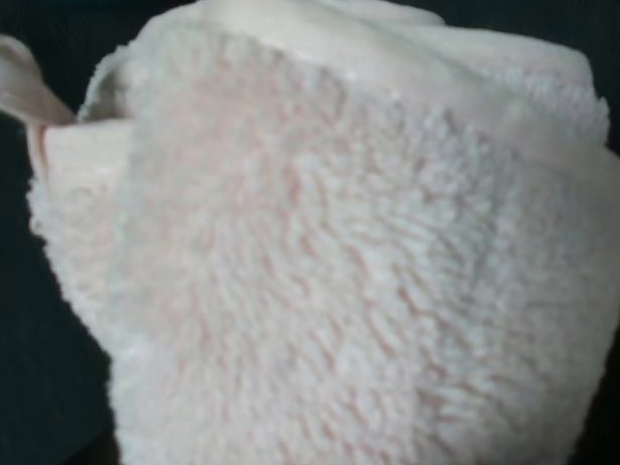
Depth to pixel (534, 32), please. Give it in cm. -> 16.9 centimetres
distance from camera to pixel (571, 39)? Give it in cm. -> 16.9 centimetres
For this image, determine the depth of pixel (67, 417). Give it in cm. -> 19.0 centimetres
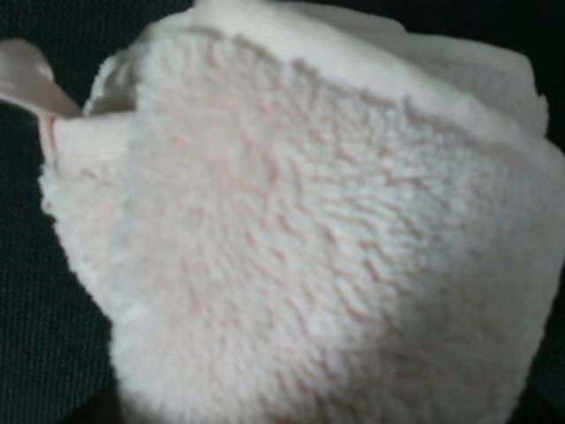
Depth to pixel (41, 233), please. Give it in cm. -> 15.7 centimetres
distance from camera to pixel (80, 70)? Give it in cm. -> 14.7 centimetres
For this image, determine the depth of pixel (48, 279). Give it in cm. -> 16.1 centimetres
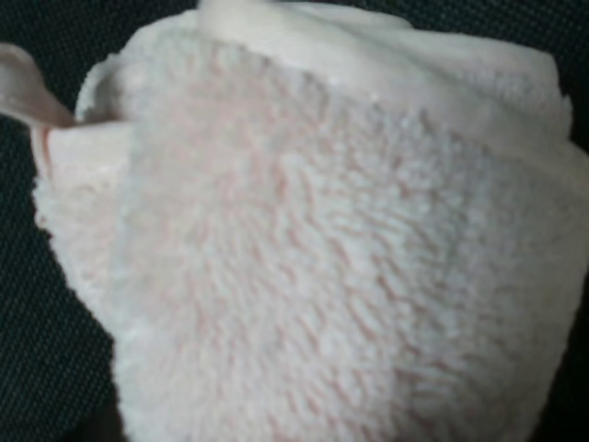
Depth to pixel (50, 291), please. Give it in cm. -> 13.8 centimetres
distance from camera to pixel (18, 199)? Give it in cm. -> 13.2 centimetres
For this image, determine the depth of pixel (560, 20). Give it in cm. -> 12.0 centimetres
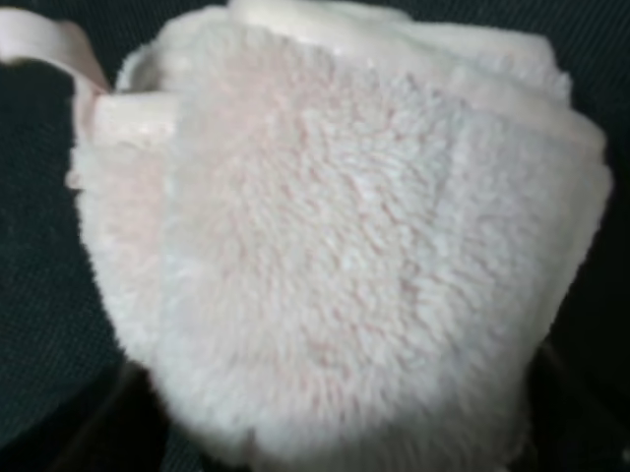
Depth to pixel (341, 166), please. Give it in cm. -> 7.7 centimetres
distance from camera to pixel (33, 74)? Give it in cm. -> 14.6 centimetres
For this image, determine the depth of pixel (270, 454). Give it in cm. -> 8.4 centimetres
